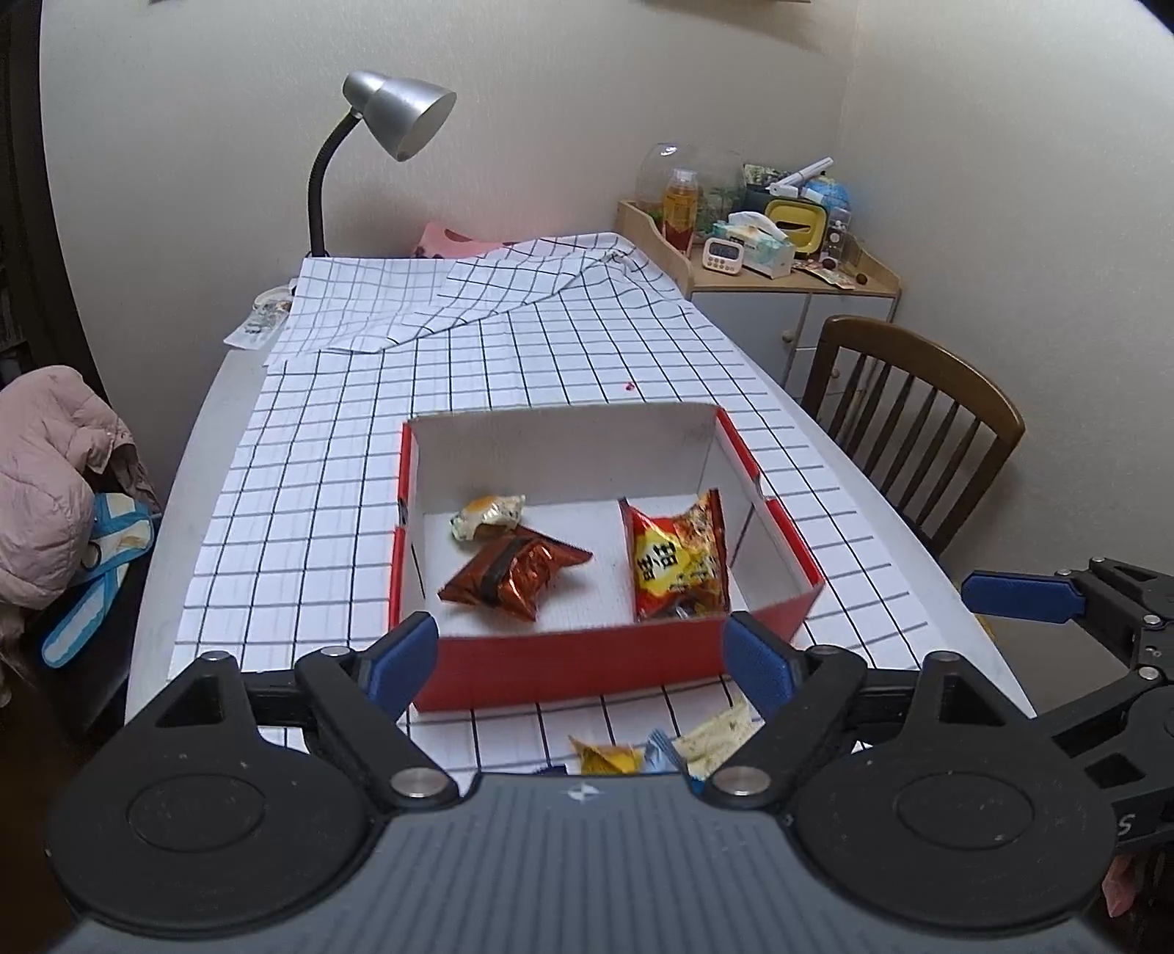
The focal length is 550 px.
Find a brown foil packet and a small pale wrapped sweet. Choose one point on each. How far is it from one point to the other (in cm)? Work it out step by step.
Brown foil packet: at (517, 572), depth ≈ 40.1 cm
Small pale wrapped sweet: at (488, 514), depth ≈ 46.0 cm
Difference across the image ≈ 5.1 cm
Depth difference = 46.0 - 40.1 = 5.9 cm
Straight-line distance = √(difference across the image² + depth difference²) = √(5.1² + 5.9²) = 7.8 cm
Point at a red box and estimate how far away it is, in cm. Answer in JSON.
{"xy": [580, 664], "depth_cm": 33.4}
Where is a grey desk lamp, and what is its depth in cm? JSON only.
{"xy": [396, 125], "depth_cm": 63.9}
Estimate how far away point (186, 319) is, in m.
0.918
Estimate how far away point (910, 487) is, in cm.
99.8
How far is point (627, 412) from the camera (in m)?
0.474
